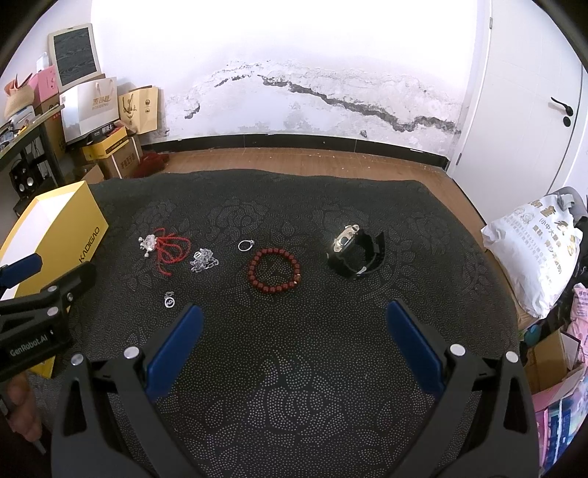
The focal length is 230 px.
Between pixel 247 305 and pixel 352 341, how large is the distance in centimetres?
12.3

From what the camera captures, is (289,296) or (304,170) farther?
(304,170)

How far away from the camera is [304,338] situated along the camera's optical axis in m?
0.222

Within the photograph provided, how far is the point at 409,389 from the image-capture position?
178 mm

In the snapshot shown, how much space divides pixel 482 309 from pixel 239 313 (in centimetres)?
34.2

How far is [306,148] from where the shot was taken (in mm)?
1515

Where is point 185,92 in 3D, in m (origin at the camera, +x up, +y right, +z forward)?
(1.033, -0.762, 1.170)

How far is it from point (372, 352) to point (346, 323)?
0.045m

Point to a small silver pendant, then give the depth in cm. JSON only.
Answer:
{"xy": [169, 300], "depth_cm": 23.8}

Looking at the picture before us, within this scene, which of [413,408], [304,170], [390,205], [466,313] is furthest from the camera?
[304,170]

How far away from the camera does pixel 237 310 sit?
23.9 centimetres

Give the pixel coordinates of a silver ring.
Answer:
(245, 245)

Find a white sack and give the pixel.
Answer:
(537, 250)

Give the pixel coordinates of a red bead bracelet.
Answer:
(274, 270)

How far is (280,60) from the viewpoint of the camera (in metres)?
1.066

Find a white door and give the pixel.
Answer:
(533,92)

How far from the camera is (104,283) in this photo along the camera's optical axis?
240 millimetres

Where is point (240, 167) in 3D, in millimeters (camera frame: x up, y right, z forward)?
(456, -343, 1318)

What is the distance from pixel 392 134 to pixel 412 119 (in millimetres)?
199

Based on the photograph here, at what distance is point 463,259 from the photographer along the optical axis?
30.2cm

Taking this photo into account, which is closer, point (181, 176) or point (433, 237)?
point (433, 237)

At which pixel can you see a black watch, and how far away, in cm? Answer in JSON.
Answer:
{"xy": [355, 252], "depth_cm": 26.6}

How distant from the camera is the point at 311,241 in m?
0.315
